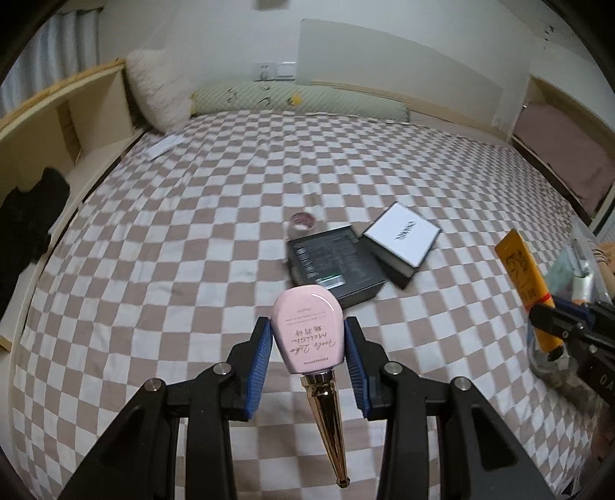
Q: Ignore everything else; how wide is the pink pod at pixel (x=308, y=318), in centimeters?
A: 3.3 cm
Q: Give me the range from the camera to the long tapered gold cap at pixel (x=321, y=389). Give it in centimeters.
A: 10.1 cm
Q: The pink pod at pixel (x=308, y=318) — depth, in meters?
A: 0.108 m
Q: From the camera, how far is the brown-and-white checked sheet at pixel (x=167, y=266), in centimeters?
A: 30.6 cm
